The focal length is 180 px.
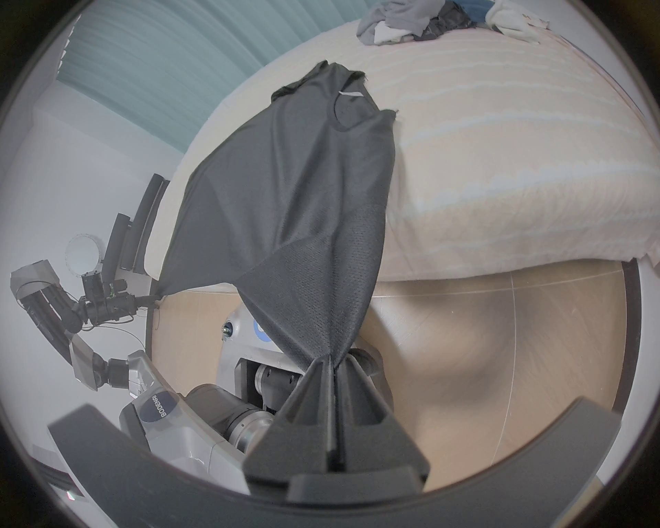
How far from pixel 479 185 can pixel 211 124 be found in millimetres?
1222

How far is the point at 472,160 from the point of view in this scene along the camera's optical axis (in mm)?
118

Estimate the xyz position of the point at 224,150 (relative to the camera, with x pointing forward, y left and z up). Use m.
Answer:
(0.380, 0.276, 0.298)

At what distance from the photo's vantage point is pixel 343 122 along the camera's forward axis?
19.4cm

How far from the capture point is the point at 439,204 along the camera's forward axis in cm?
14.1

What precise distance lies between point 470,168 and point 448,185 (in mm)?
26

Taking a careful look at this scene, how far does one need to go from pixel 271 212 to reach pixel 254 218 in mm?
39

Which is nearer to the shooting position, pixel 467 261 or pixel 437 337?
pixel 467 261

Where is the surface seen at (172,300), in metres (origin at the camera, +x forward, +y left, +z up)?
(1.373, 1.527, -0.359)

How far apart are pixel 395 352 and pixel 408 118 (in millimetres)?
539

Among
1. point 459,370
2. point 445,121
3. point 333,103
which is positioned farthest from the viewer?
point 459,370

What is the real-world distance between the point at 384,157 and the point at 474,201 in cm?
9.3

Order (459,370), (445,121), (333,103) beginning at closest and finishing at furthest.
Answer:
(445,121)
(333,103)
(459,370)

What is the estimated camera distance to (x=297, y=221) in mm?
199

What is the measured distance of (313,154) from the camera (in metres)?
0.204

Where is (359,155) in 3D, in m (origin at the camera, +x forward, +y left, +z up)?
(0.171, -0.032, 0.114)

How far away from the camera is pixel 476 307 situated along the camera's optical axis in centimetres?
39.8

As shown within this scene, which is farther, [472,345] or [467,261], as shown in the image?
[472,345]

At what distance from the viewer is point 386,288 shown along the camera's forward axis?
1.790 feet

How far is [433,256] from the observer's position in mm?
214

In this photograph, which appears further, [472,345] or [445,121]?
[472,345]

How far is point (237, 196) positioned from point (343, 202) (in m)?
0.223

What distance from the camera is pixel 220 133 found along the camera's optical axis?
1.662ft
